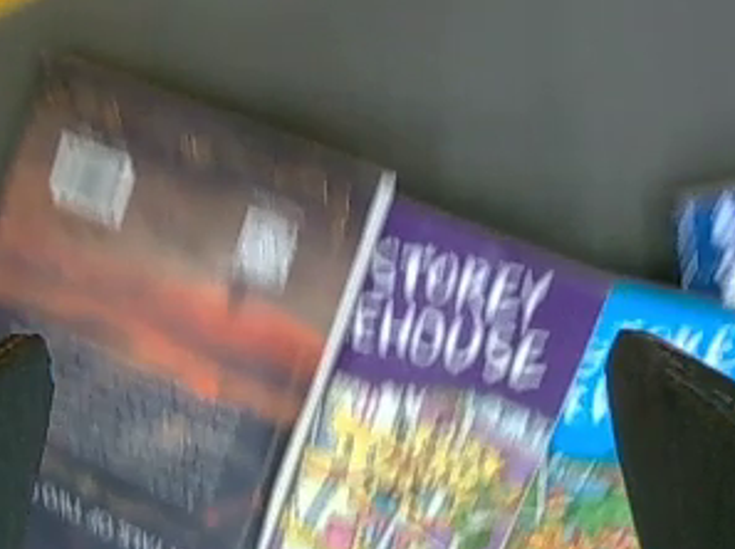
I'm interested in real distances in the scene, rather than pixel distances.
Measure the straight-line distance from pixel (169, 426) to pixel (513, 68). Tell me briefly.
I get 19.4 cm.
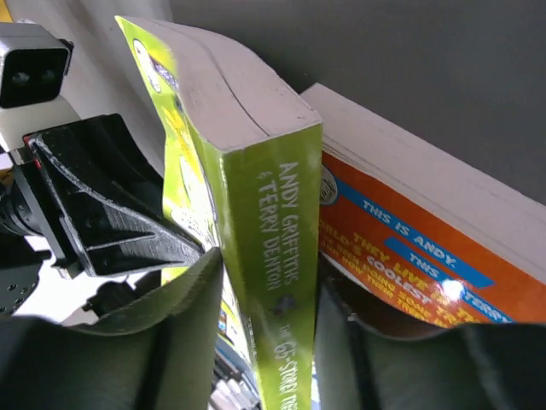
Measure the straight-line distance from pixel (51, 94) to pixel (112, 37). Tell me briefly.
I get 5.7 cm.
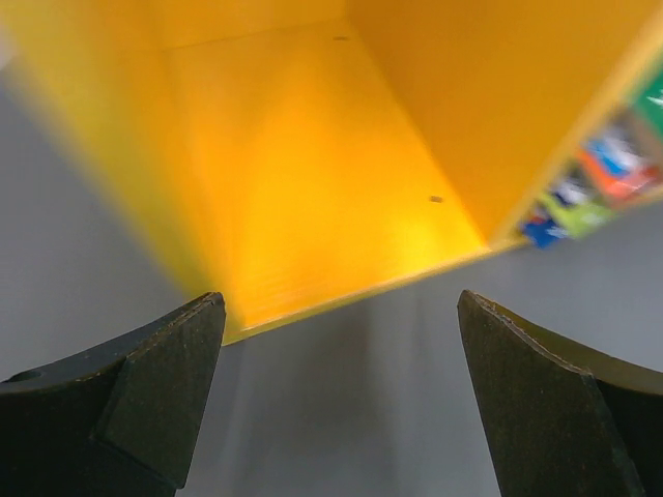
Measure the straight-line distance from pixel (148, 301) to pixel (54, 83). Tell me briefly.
I get 16.2 cm.
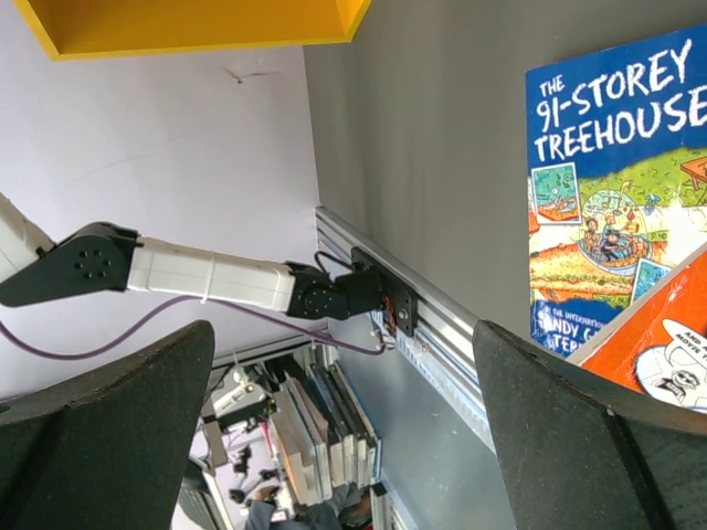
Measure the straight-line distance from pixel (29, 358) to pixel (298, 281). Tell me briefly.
I get 59.1 cm.
